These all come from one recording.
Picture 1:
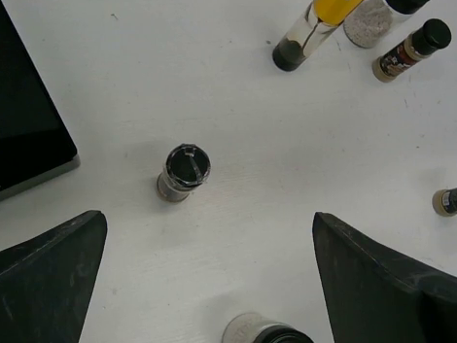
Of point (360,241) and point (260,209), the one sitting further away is point (260,209).
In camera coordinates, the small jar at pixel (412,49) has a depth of 50 cm.
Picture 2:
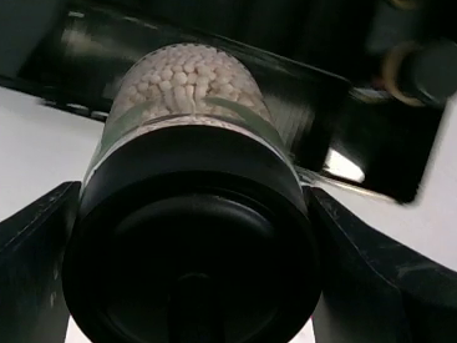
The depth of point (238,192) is 11 cm.
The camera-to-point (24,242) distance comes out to 10 cm.
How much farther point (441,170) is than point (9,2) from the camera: 9 cm.
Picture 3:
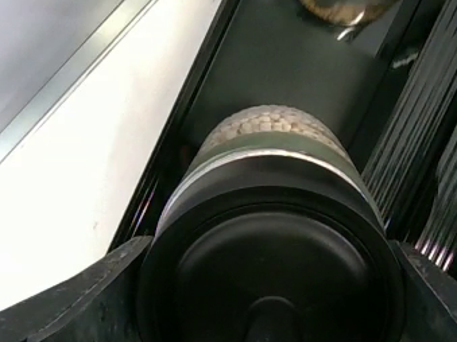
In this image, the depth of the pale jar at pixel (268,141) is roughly 14 cm.
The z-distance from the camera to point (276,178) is 12 cm.
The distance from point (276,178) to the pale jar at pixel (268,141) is 3 cm.
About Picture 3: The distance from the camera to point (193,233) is 12 cm.
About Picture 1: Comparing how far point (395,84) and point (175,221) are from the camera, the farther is point (395,84).
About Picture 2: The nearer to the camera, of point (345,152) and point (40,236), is point (40,236).
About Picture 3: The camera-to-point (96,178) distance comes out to 28 cm.
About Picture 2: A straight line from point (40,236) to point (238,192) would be 4 cm long.
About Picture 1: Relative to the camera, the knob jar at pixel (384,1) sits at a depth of 50 cm.
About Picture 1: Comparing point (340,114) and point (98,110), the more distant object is point (340,114).
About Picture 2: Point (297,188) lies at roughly 12 cm from the camera.
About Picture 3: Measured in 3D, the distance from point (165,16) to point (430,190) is 16 cm.
